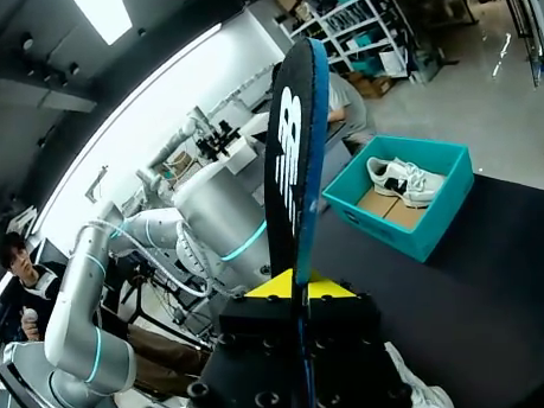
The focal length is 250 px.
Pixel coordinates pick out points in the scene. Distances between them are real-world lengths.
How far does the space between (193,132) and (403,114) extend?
2290mm

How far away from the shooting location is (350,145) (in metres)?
1.681

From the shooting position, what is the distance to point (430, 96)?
7.469 feet

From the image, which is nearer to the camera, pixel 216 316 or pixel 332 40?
pixel 216 316

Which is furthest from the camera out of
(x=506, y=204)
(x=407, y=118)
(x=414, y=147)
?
(x=407, y=118)

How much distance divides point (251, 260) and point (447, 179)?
478mm

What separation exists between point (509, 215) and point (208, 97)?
15.387ft

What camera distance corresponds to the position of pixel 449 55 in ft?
8.335

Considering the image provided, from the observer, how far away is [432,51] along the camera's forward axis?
7.893 ft

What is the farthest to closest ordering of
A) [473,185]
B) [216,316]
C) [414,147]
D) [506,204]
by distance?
[216,316]
[414,147]
[473,185]
[506,204]

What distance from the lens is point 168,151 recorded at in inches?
57.84

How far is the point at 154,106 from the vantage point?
158.36 inches

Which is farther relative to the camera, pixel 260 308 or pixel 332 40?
pixel 332 40

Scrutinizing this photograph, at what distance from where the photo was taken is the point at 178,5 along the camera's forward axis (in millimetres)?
3278

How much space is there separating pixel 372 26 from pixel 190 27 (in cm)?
328.2

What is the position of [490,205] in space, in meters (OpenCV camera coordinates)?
(0.568, 0.022, 0.470)

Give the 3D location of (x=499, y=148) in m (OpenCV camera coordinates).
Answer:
(1.708, -0.374, 1.260)

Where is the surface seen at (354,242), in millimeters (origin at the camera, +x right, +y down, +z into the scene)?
(258, 125, 749)

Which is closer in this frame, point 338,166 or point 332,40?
point 338,166

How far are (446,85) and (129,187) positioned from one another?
5392 mm

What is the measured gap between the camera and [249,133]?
2.360m

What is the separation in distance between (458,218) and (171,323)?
9.861ft

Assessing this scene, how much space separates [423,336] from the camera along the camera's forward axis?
41.5 centimetres
